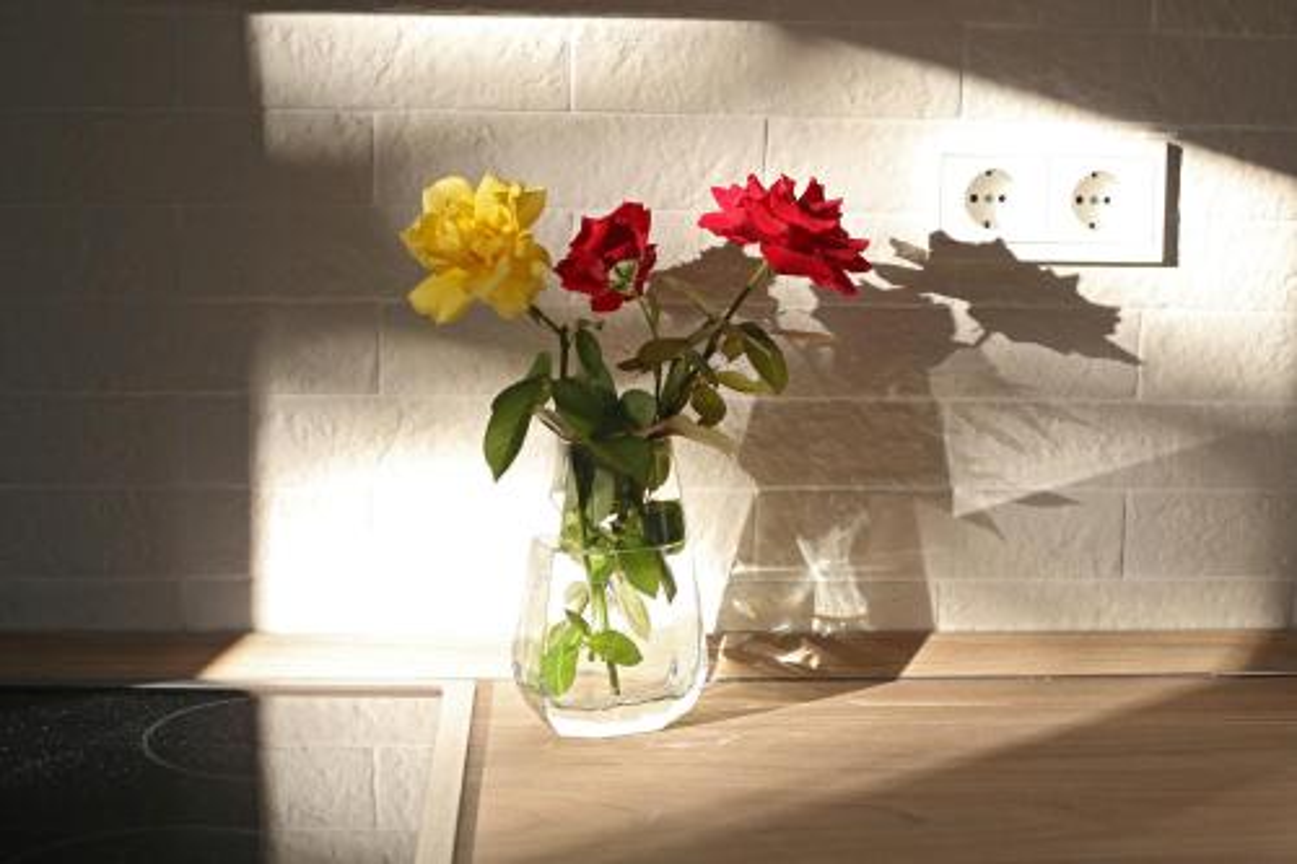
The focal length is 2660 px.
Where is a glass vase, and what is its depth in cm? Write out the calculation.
Position in the image: (610, 603)
Endpoints: (605, 735), (616, 470)
Span in the image = sqrt((616 - 605)^2 + (735 - 470)^2) = 265 px
Real span ≈ 16.6 cm
Depth = focal length * real span / span in the image = 2660 * 16.6 / 265 = 166.6 cm
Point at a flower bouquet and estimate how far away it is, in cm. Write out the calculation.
Position in the image: (621, 424)
Endpoints: (600, 735), (626, 206)
Span in the image = sqrt((626 - 600)^2 + (735 - 206)^2) = 530 px
Real span ≈ 33.1 cm
Depth = focal length * real span / span in the image = 2660 * 33.1 / 530 = 166.1 cm
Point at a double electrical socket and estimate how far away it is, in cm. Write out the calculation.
Position in the image: (1062, 203)
Endpoints: (942, 195), (1166, 208)
Span in the image = sqrt((1166 - 942)^2 + (208 - 195)^2) = 224 px
Real span ≈ 15.4 cm
Depth = focal length * real span / span in the image = 2660 * 15.4 / 224 = 182.9 cm
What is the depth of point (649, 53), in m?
1.800
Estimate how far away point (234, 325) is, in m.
1.817
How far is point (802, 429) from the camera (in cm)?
185.3
